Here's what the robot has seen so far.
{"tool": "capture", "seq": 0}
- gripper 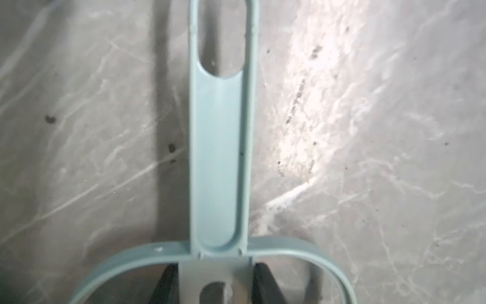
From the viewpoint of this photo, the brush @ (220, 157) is 3 inches away.
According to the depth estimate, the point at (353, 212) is 5 inches from the camera.
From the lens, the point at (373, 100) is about 4 inches away.
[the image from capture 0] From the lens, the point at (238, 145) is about 3 inches away.
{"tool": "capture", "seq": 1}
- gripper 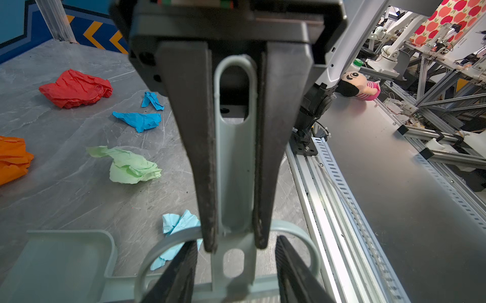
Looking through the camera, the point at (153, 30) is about 2 inches away.
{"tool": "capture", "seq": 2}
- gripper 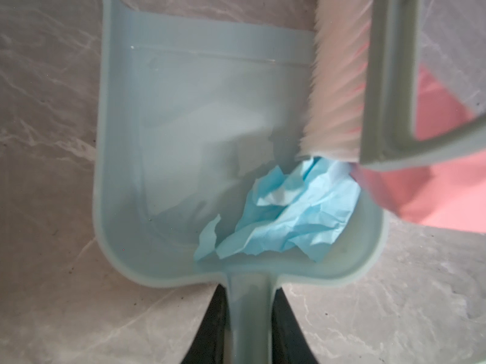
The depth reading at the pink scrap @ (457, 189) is 2 inches.
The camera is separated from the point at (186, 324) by 5 inches.
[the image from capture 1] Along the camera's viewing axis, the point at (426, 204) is 17 inches out.
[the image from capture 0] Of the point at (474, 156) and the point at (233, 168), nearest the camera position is the point at (233, 168).
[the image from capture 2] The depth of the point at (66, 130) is 4 inches.
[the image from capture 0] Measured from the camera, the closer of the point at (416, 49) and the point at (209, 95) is the point at (209, 95).
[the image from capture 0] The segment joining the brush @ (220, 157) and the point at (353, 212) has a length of 3 inches.
